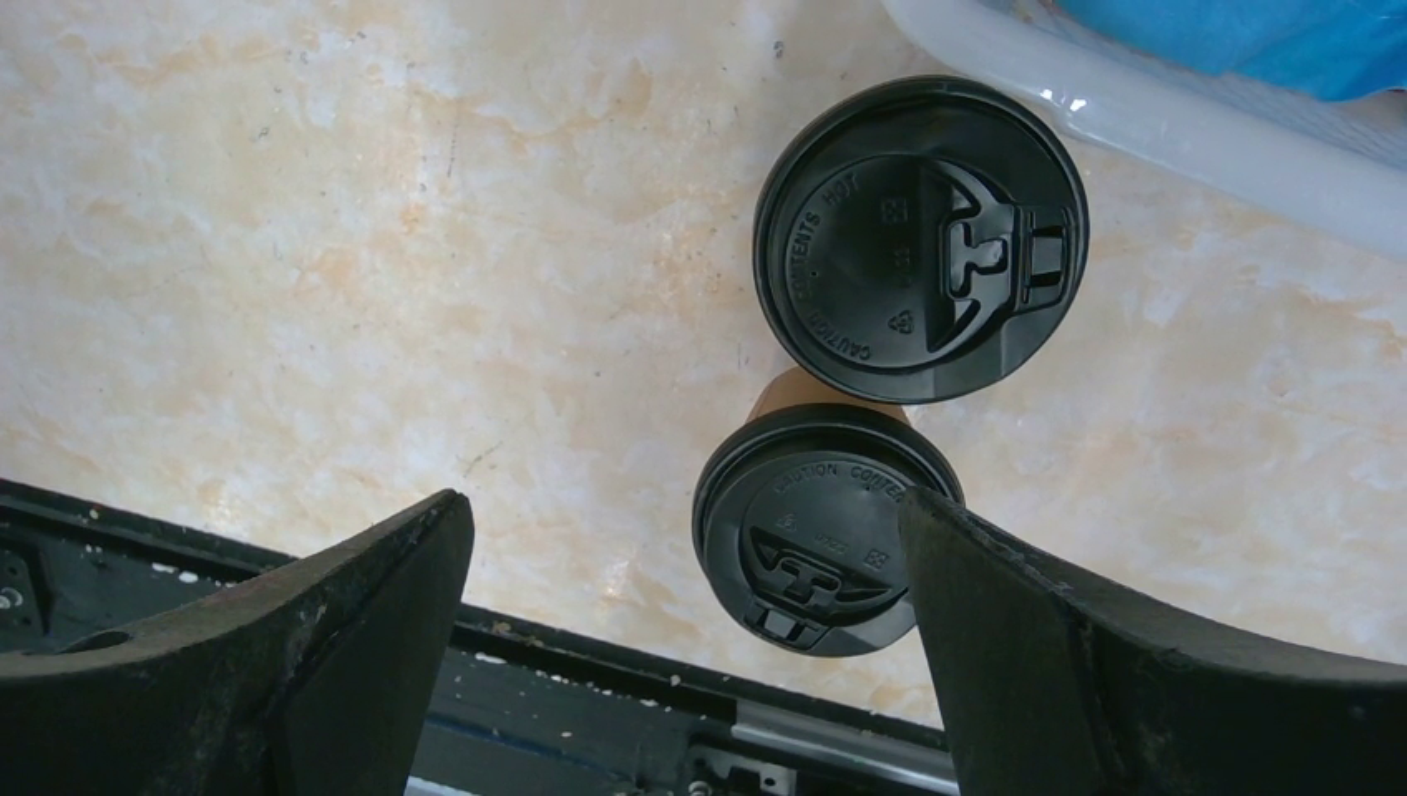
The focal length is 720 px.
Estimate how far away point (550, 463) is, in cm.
35.2
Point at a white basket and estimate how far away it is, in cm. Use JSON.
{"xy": [1296, 153], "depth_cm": 16.2}
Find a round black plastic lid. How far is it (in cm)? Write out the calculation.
Position in the image: (921, 244)
Edge pixels: (755, 240), (1087, 240)
Size in the image = 1087 - 755 = 332 px
Actual size ≈ 8.5 cm
Distance = focal length × actual size / size in the image = 720 × 8.5 / 332 = 18.4 cm
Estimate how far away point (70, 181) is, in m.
0.329
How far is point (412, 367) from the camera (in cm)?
34.2
